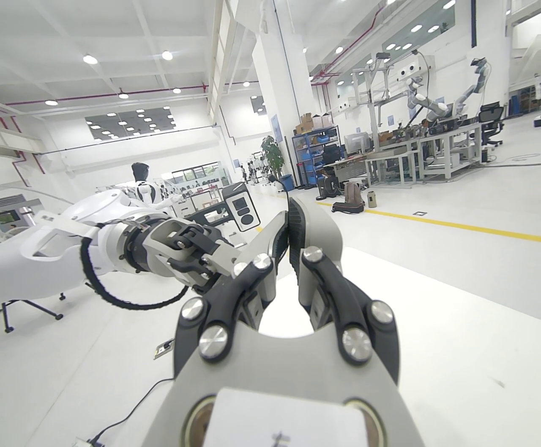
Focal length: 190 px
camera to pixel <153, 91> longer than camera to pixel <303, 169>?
yes
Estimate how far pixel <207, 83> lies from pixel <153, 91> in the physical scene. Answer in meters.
1.86 meters
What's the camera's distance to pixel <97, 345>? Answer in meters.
1.61 meters
